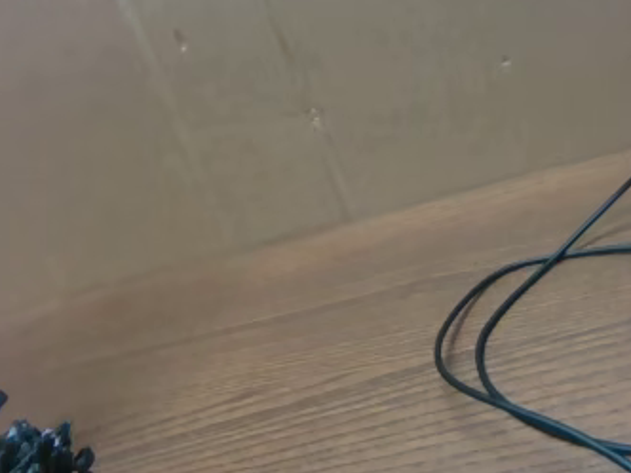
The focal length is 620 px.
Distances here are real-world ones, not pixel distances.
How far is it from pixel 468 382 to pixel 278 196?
348 millimetres

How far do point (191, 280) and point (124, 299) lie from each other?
0.08 metres

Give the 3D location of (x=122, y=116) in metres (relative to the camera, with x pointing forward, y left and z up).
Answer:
(0.664, 0.200, 0.125)

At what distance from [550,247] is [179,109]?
394 mm

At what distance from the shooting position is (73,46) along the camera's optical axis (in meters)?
0.64

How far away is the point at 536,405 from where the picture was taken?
334mm

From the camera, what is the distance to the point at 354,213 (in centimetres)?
65.5

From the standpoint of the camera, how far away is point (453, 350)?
1.326 feet

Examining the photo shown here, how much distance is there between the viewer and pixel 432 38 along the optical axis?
0.56 metres

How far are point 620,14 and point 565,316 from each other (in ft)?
0.97

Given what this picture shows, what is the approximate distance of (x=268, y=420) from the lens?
1.365 feet

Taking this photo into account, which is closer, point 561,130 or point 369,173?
point 561,130

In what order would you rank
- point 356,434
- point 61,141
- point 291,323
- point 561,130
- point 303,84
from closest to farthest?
1. point 356,434
2. point 291,323
3. point 561,130
4. point 303,84
5. point 61,141

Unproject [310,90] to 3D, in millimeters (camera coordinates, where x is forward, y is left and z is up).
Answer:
(607, 3, 143)

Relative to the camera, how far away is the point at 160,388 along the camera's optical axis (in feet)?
1.66

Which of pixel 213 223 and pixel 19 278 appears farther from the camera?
pixel 19 278

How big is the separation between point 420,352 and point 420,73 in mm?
284

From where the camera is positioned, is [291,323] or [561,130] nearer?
[291,323]

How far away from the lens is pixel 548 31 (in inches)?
21.00

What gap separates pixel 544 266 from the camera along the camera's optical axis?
1.451 feet

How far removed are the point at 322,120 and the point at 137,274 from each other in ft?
0.99

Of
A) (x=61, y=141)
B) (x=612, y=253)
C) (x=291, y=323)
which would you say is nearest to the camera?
(x=612, y=253)

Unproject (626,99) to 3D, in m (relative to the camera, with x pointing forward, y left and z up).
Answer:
(0.543, -0.286, 0.126)
